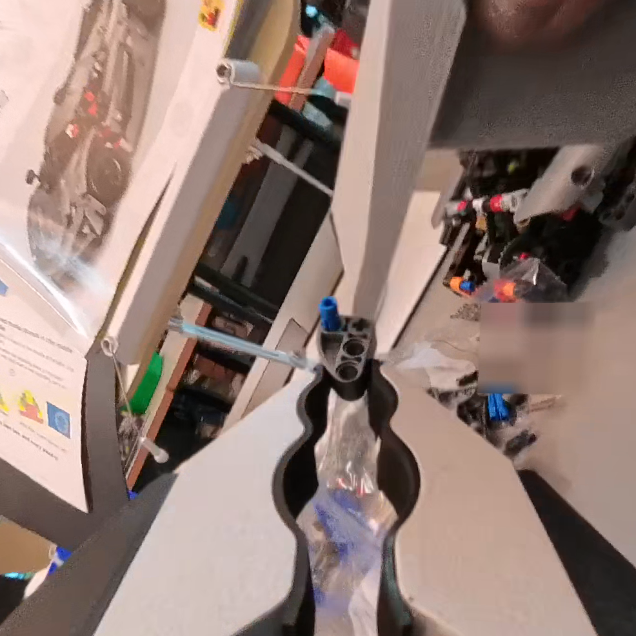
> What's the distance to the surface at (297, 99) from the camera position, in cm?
The depth is 175.7 centimetres.
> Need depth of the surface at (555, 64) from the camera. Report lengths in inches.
4.2 inches.
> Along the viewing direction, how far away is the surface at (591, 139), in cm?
10.9 centimetres.
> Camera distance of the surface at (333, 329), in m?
The camera is 0.142 metres from the surface at (333, 329).
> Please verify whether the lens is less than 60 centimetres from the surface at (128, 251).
Yes.
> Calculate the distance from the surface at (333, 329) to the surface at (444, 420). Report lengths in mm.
About 47 millimetres, straight-line.
